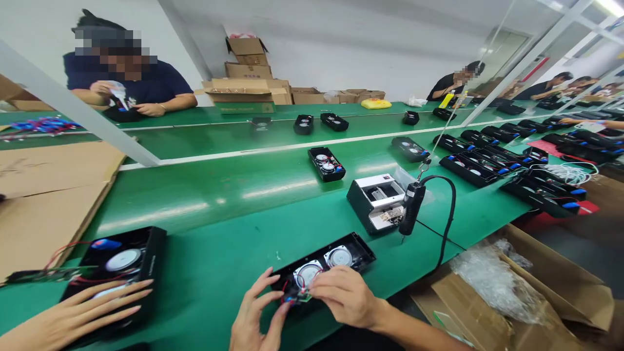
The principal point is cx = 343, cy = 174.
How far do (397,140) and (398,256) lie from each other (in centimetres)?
74.8

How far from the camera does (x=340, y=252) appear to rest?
0.382 meters

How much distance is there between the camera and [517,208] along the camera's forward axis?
629mm

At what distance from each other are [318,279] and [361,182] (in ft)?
0.962

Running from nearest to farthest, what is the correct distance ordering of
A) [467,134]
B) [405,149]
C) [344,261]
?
[344,261] < [405,149] < [467,134]

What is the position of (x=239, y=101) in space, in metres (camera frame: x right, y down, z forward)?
(-0.674, -0.631, 0.994)

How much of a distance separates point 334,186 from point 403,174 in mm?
280

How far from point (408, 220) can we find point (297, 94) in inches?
120.08

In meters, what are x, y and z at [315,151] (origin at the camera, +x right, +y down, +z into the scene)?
(-0.123, -0.140, 0.676)

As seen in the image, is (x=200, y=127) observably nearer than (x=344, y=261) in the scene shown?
No

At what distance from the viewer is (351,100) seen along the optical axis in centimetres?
277.1

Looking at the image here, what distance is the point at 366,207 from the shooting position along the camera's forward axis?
0.428 metres

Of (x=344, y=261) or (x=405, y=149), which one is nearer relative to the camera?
(x=344, y=261)

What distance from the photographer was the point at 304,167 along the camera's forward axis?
68.8 centimetres

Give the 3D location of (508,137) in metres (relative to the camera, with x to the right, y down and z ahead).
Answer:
(1.259, -0.375, 1.163)

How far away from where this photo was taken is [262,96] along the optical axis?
3.326 feet

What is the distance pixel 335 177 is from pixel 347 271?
40.0 centimetres

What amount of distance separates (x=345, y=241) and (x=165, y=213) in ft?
1.902

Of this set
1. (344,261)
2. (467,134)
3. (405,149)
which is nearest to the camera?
(344,261)

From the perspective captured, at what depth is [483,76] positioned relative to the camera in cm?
381.3

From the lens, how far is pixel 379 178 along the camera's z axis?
465 millimetres

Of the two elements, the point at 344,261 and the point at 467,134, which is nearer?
the point at 344,261

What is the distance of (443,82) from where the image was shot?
1.883m
